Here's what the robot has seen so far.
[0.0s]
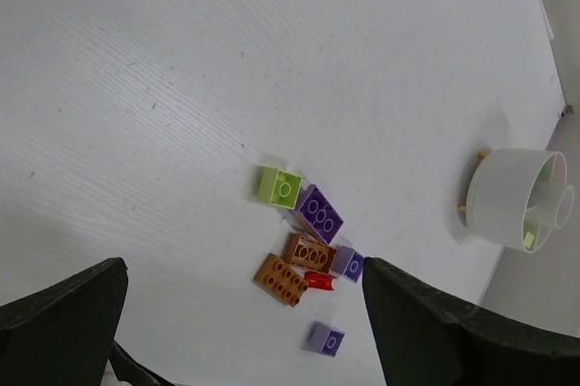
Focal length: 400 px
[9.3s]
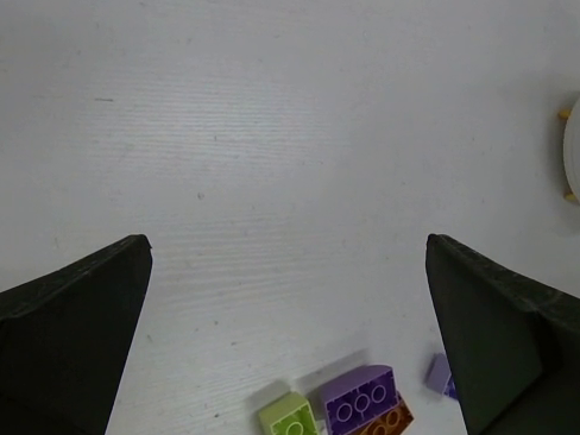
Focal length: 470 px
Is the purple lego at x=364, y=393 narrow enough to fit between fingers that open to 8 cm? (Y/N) Y
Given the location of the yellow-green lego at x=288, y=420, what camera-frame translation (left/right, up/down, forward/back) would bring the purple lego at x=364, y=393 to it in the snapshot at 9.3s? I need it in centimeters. left by 5.6 cm, then down by 0.5 cm, then back by 3.2 cm
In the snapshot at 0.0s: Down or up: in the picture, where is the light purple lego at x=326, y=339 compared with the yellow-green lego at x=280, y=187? down
